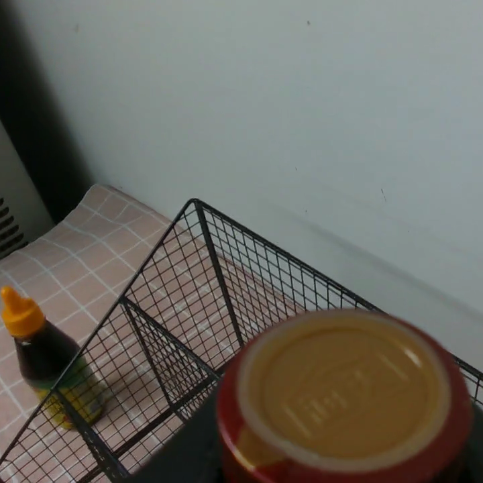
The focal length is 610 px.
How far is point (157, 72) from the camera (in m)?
0.63
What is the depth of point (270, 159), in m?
0.57
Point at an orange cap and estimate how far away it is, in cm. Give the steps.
Location: (21, 314)
Edge pixels: (4, 286), (32, 333)
Span in pixels = √((32 - 4)² + (333 - 286)²) = 55 px
True span ≈ 4.7 cm
Distance = focal length · true span / span in pixels = 610 · 4.7 / 55 = 52.1 cm
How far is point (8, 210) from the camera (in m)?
0.88
